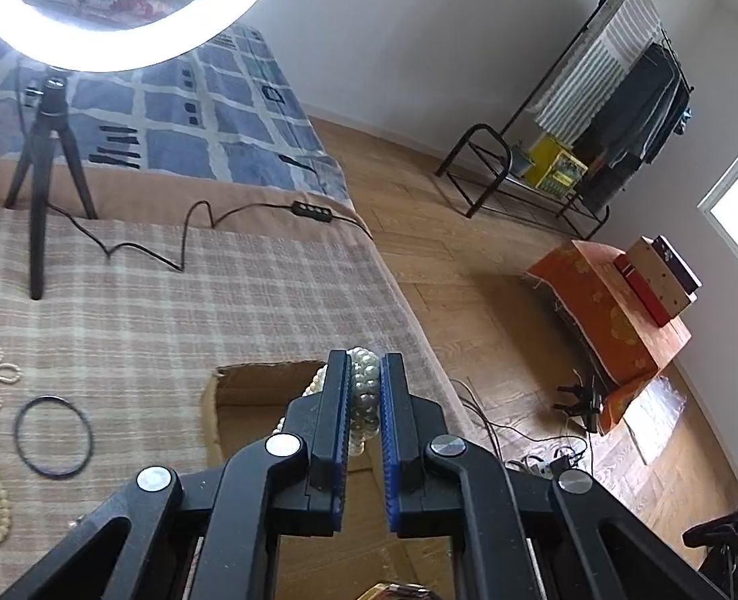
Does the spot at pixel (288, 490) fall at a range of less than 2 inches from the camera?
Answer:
no
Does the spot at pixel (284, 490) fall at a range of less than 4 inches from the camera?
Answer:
yes
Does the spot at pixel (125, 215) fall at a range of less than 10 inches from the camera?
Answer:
no
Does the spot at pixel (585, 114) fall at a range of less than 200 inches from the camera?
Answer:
yes
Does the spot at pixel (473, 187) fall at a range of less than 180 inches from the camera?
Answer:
yes
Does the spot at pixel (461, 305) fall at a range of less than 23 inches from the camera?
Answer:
no
